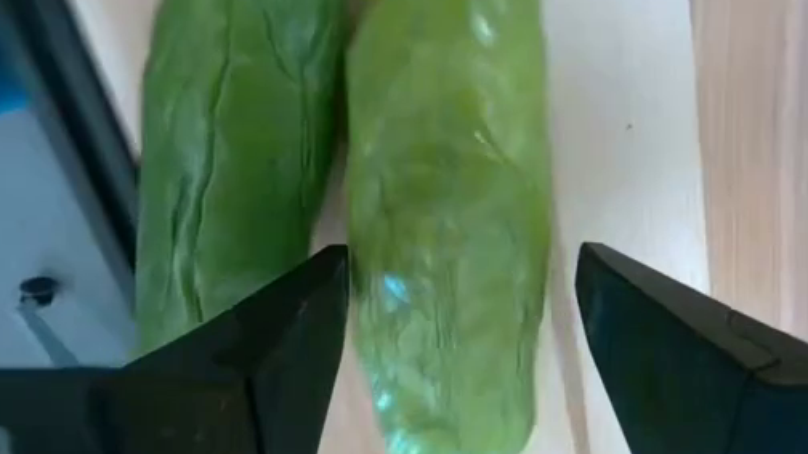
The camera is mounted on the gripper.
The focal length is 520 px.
**Question:** pointing at the light green vegetable at <448, 174>: required horizontal and vertical move
**Answer:** I'd say 0.5 centimetres left and 2.2 centimetres up.

**Question:** Tell me the distance from the viewpoint to the light green vegetable at <448, 174>.
**Answer:** Around 9.9 centimetres.

